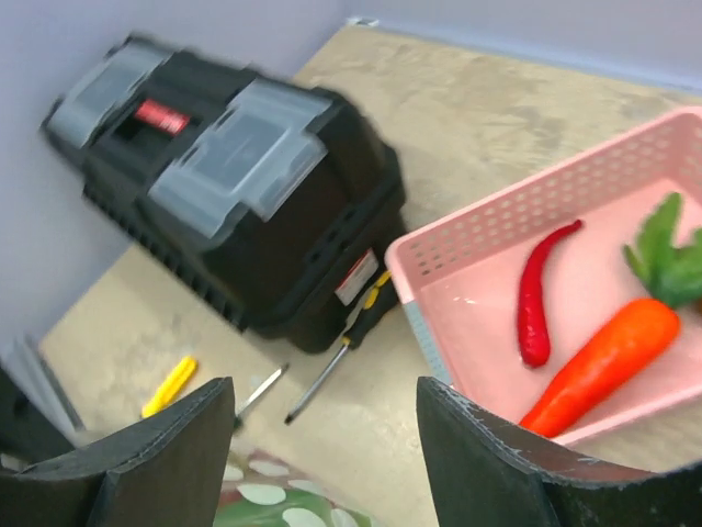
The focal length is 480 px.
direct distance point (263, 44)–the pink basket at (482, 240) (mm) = 505
